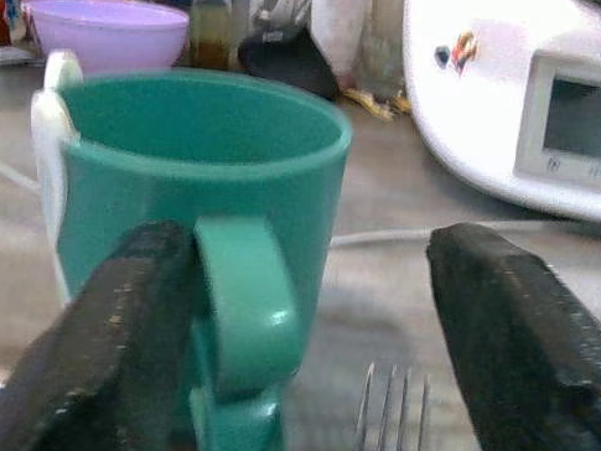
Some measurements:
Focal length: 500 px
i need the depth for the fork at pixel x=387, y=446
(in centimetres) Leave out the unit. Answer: 15.4
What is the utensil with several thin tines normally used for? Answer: Picking up and eating food
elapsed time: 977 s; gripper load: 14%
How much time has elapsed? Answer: 977 seconds
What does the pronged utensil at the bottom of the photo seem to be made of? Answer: Shiny metal
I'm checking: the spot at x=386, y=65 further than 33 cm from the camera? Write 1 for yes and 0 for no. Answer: 1
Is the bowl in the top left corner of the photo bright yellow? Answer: No, the bowl is light purple.
